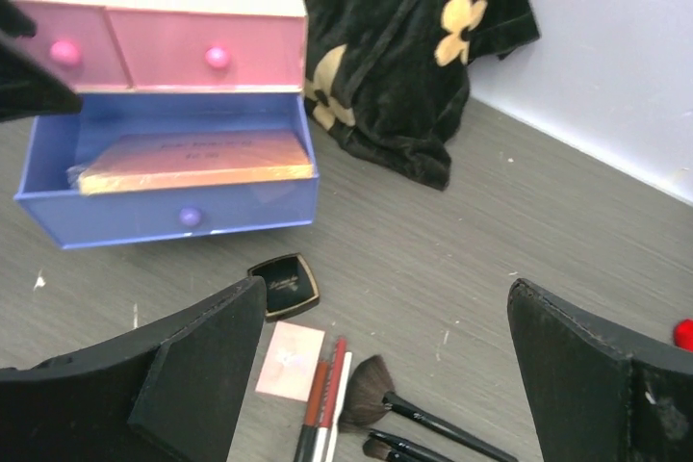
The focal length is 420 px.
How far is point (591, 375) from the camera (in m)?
0.088
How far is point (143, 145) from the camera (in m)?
0.390
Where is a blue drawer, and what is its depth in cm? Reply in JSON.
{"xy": [166, 214], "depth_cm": 35.5}
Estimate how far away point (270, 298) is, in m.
0.442
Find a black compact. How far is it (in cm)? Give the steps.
Location: (293, 293)
Edges: (274, 258), (296, 314)
Size in the image = sqrt((296 - 274)^2 + (314 - 258)^2) = 60 px
True size ≈ 6.7 cm
Distance from the camera = focal length * true size / size in the image = 420 * 6.7 / 60 = 46.9 cm
